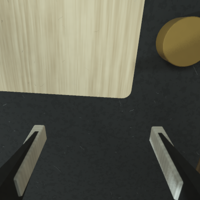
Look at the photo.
depth at the cylinder at (x=184, y=41) = 164 millimeters
direct distance the point at (x=158, y=30)–the cylinder at (x=184, y=41) = 32 millimeters
the point at (x=79, y=134) camera distance = 240 millimeters
the point at (x=158, y=30) depth (from camera) = 184 millimeters
